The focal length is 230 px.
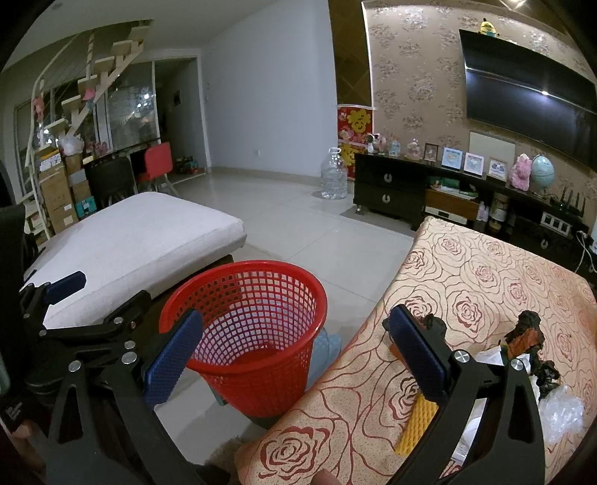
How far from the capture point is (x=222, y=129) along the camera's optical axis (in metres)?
2.924

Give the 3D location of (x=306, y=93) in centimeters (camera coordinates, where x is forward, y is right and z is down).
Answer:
(187.3, 9.7, -146.9)

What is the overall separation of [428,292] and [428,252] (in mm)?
139

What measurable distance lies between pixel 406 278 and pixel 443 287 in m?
0.074

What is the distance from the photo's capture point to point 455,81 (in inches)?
40.10

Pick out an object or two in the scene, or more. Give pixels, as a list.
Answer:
- yellow ridged foam sleeve [418, 429]

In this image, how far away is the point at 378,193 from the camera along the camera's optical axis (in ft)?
4.675

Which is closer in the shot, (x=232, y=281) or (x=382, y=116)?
(x=232, y=281)

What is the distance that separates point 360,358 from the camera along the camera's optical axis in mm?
258

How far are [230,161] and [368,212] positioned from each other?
2314 mm

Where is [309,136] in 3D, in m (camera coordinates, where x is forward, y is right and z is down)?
(2.097, 0.133, -1.085)

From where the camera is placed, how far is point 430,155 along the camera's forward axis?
116.2 centimetres

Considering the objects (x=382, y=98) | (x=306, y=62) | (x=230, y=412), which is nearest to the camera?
(x=230, y=412)

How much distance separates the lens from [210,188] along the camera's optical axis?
2.554 metres

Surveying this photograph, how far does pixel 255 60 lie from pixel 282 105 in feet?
2.490

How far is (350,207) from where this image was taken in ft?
5.634

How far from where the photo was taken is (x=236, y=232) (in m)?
0.598

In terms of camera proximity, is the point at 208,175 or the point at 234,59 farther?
the point at 208,175
